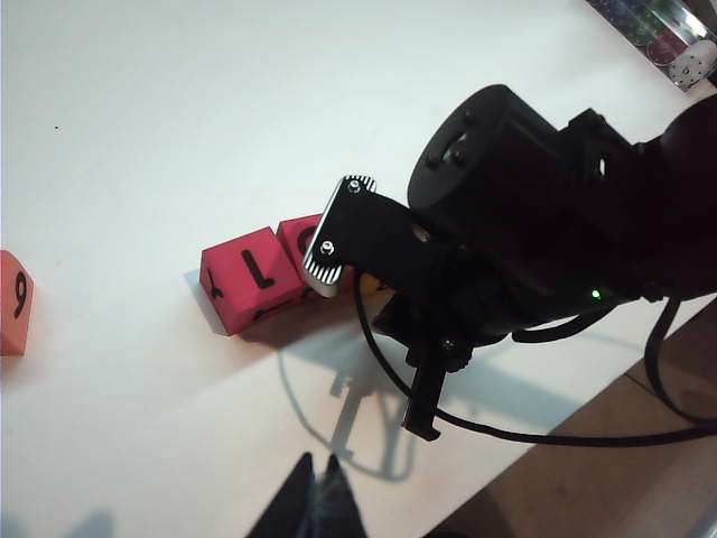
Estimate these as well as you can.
The depth of the bare table at column 134, row 135 is 0.414 metres.
The estimated distance from pixel column 306, row 44 to the bare table at column 134, row 135 is 0.201 metres.
distance from pixel column 14, row 59 to pixel column 335, row 164 is roughly 0.271 metres
The distance from pixel column 409, row 154 to pixel column 353, row 198 is 0.227 metres.
Comparing pixel column 10, row 64 and pixel column 306, row 44, the smaller distance from the camera belongs to pixel column 10, row 64.
The range from the camera to pixel column 335, row 164 is 0.463 metres.
Of the two, pixel column 249, row 73 and pixel column 353, row 198, the one nearest the camera is pixel column 353, row 198.
Pixel column 409, row 154 sits 0.496 metres from the camera.
